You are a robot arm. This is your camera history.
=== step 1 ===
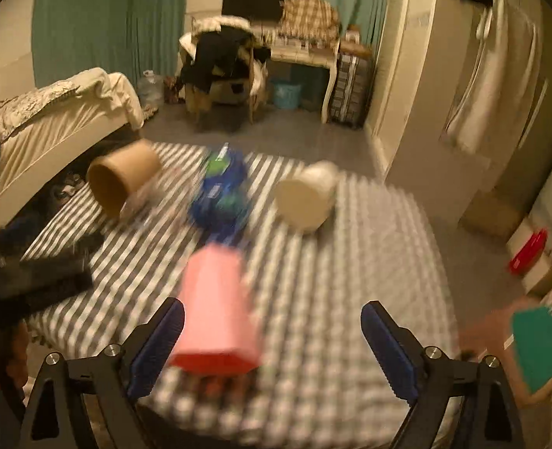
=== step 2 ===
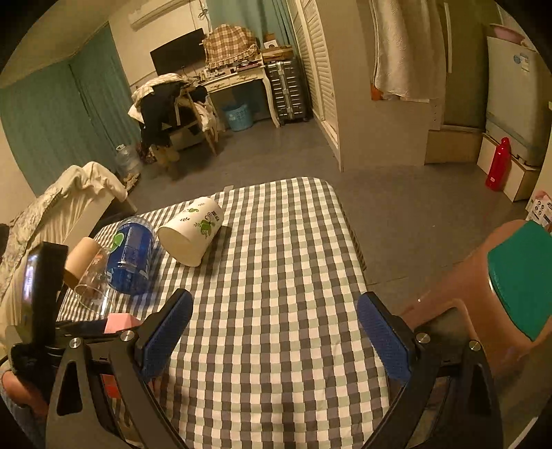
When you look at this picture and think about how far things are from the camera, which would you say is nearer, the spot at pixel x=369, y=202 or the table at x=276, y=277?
The table at x=276, y=277.

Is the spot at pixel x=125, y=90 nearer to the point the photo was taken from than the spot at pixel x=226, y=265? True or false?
False.

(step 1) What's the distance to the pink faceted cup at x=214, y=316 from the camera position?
14.6 centimetres.

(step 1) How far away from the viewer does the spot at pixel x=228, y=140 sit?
167.4 centimetres.

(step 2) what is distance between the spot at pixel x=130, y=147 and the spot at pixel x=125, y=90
100.3 centimetres.

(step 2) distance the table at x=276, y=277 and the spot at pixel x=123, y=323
18.9 centimetres.

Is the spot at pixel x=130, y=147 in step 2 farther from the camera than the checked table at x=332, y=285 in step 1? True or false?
True.

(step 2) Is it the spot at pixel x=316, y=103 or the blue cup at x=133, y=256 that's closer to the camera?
The blue cup at x=133, y=256.

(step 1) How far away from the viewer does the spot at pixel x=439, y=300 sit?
23.6 centimetres.

